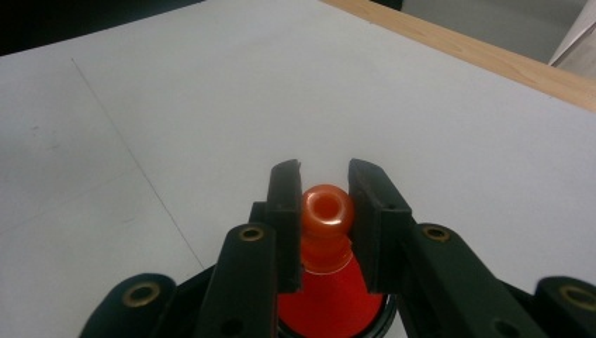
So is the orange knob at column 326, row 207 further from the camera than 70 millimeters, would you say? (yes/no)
yes
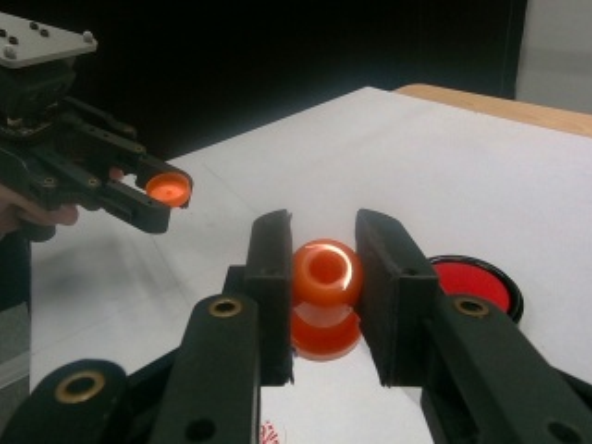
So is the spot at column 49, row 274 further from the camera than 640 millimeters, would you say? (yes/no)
no
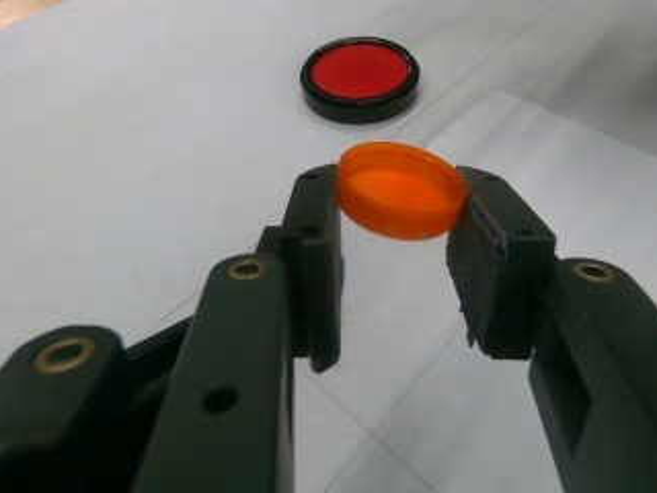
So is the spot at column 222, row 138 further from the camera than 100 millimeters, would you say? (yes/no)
yes
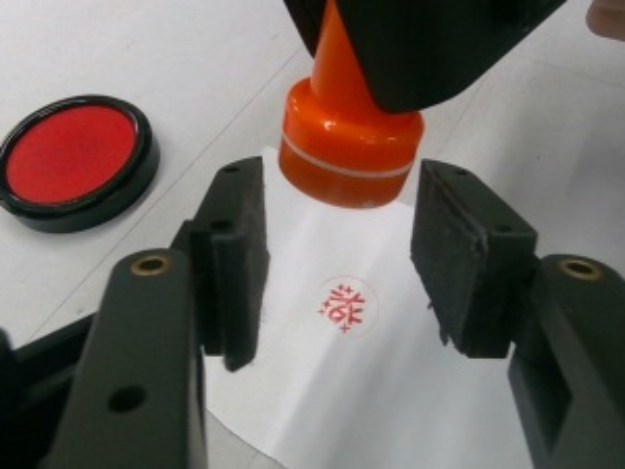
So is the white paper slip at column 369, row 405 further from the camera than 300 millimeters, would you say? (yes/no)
no
